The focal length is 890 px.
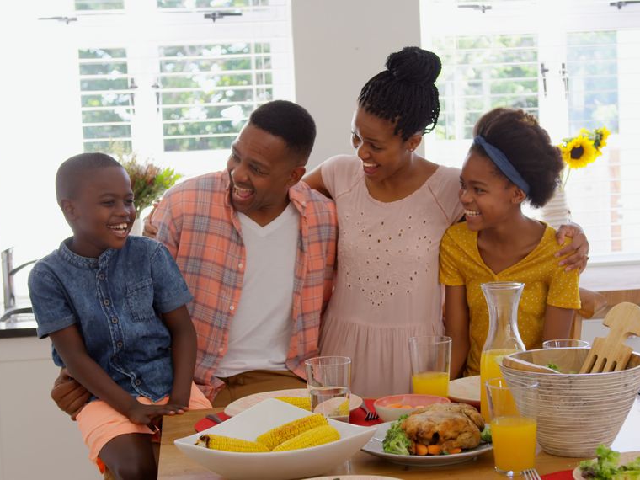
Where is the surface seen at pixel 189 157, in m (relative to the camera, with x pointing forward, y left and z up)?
(3.61, 0.52, 0.33)

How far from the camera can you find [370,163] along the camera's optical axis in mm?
2184

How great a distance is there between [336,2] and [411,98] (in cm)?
135

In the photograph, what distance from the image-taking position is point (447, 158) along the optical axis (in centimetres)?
367

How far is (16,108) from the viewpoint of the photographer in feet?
11.8

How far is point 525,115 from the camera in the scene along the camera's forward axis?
2.13m

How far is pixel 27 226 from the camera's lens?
11.8 ft

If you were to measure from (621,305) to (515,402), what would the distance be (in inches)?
9.5

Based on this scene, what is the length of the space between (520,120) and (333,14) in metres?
1.48

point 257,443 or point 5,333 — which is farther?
point 5,333

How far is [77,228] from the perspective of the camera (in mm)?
1962

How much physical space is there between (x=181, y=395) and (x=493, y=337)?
2.53ft

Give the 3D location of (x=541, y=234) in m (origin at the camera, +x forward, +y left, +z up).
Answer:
(2.14, -0.53, 0.01)

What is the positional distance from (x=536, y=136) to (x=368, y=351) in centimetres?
67

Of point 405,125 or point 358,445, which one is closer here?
point 358,445

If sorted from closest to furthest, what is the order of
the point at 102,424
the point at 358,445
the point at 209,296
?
the point at 358,445
the point at 102,424
the point at 209,296

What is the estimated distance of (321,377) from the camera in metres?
1.48

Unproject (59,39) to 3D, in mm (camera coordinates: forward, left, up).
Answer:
(3588, 1029, 794)

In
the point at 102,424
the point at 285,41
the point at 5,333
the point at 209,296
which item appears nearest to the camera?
the point at 102,424

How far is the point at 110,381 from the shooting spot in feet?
6.22

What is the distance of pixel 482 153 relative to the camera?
207cm

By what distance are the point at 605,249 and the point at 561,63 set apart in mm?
803

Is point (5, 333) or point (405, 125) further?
point (5, 333)
